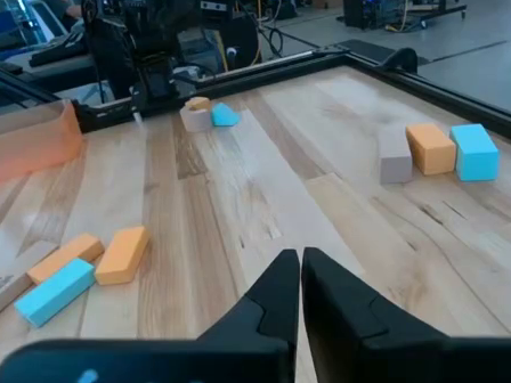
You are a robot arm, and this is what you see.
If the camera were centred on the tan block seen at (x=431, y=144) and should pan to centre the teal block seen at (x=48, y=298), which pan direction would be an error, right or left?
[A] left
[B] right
[B]
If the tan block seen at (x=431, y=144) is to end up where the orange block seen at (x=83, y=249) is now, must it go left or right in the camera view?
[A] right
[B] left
[B]
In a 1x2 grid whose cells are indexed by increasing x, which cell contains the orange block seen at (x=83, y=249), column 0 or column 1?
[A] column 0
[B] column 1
[A]
